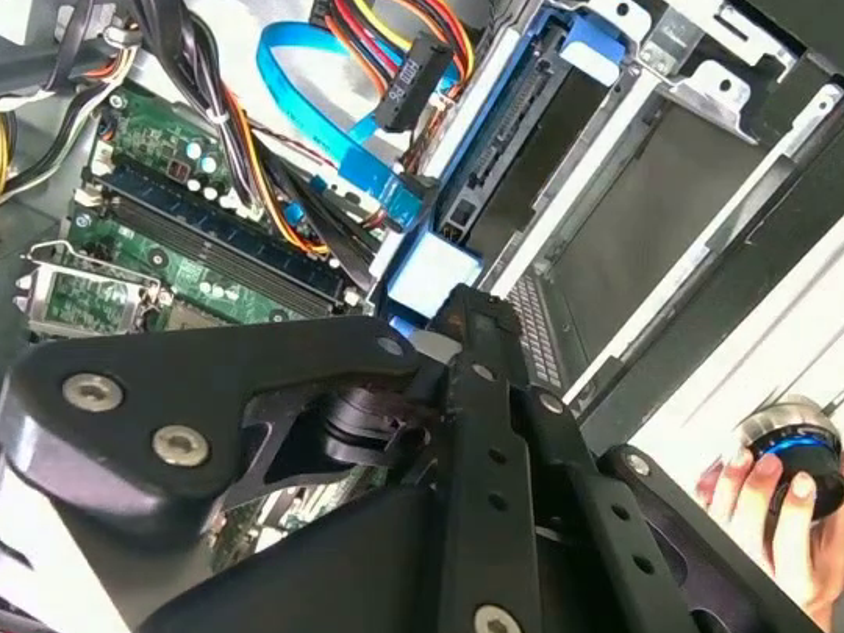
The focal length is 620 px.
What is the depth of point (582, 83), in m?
0.177
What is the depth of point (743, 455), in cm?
41.0
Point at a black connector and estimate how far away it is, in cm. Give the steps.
Pixel: (410, 82)
Edges: (387, 131), (438, 41)
Span in pixels = sqrt((438 - 387)**2 + (131 - 41)**2) = 103 px
Actual span ~ 2.4 cm
Distance = focal length * actual span / span in pixels = 620 * 2.4 / 103 = 14.4 cm
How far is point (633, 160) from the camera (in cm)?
32.3
